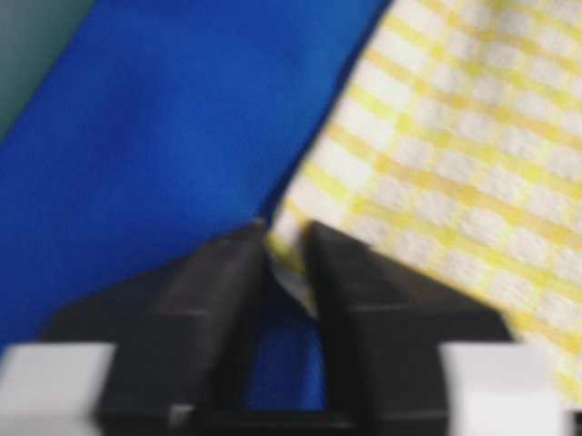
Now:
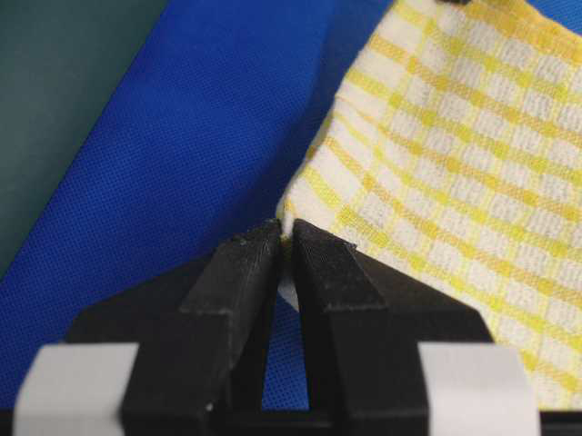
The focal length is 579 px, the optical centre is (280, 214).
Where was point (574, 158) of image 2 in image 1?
out of view
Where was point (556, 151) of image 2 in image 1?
out of view
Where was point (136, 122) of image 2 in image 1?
[111, 44]
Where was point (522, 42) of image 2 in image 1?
out of view
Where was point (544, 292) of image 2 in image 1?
out of view
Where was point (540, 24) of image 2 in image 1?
out of view
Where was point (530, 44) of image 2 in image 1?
out of view
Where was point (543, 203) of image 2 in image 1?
out of view
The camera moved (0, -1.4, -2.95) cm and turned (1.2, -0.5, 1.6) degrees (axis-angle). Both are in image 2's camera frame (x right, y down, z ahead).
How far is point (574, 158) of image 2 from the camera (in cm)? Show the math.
In image 1: out of view, so can't triangulate
Estimated depth ≈ 19.1 cm
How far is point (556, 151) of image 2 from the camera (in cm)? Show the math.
In image 1: out of view, so can't triangulate
Estimated depth ≈ 19.2 cm
